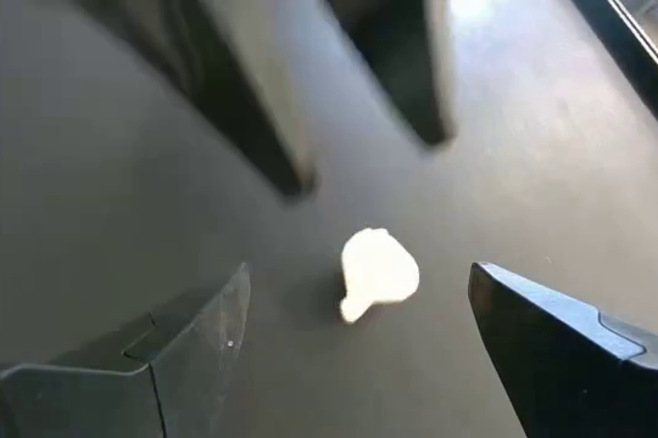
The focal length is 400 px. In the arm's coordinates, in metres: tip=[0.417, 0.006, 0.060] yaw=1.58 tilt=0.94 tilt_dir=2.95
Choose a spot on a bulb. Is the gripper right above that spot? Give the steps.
Bulb: at (377, 274)
Spot straight below the gripper: (314, 342)
Gap right in the image ≈ 0.022 m
Gap up in the image ≈ 0.026 m
Image right, in the arm's axes = (cos(yaw), sin(yaw)) = (cos(1.58), sin(1.58)) = (-0.009, 1.000)
Image up, in the arm's axes = (-sin(yaw), cos(yaw)) = (-1.000, -0.009)
Move = gap right * image right + gap up * image up = 0.022 * (-0.009, 1.000) + 0.026 * (-1.000, -0.009) = (-0.026, 0.022) m
Target = tip + move = (0.417, 0.006) + (-0.026, 0.022) = (0.391, 0.028) m
Length of the move = sqrt((-0.026)^2 + 0.022^2) = 0.034 m
Lined up (within 0.02 m)? 0.034 >= 0.02, so no
